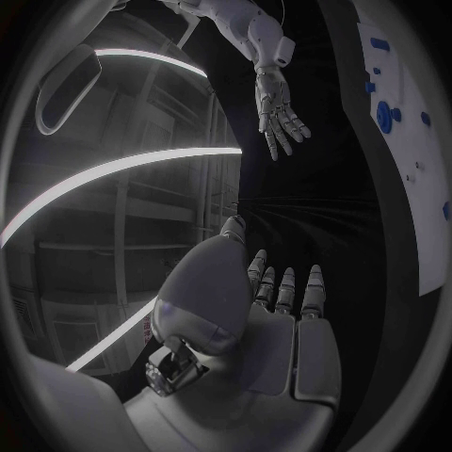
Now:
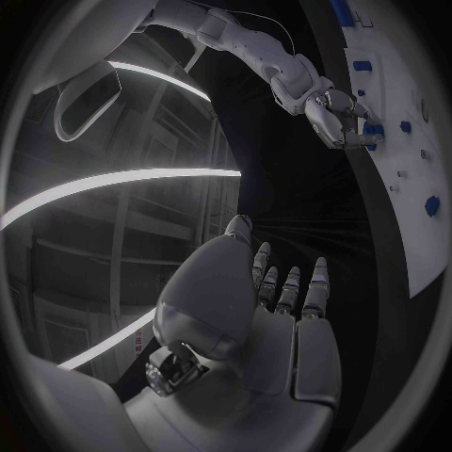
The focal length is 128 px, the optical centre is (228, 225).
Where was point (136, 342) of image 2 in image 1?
[144, 327]
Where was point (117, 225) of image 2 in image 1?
[117, 215]
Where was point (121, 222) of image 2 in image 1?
[121, 211]
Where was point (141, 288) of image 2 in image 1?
[146, 274]
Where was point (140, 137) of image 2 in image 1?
[135, 122]
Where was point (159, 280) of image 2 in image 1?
[163, 263]
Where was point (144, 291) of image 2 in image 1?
[149, 276]
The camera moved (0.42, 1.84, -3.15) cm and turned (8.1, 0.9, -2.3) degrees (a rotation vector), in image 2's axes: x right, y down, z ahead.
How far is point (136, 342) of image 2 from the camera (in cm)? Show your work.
In image 1: (144, 327)
Lens distortion: too large to triangulate
Depth ≈ 154.8 cm
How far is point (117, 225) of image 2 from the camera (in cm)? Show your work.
In image 1: (117, 215)
Lens distortion: too large to triangulate
Depth ≈ 135.1 cm
